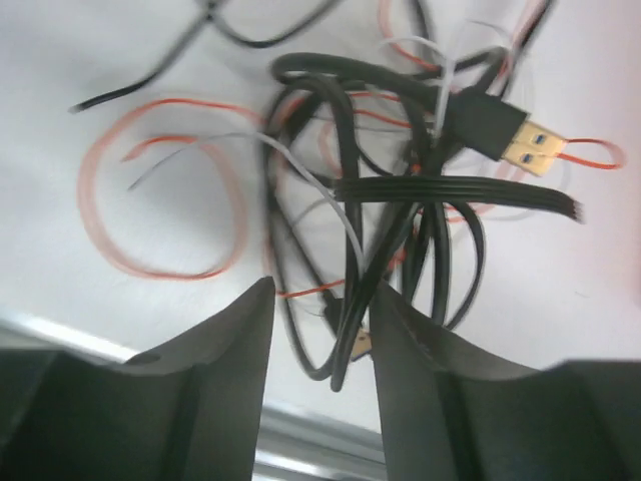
Would the flat black ribbon lead at x=441, y=189 be on the left or right hand side of a person looking over the camera's shoulder?
[A] right [B] left
A
Suppose a sound pulse were emitted from the camera. Which would it hit sooner, the USB plug at x=501, y=129 or the flat black ribbon lead at x=441, y=189?
[A] the USB plug [B] the flat black ribbon lead
B
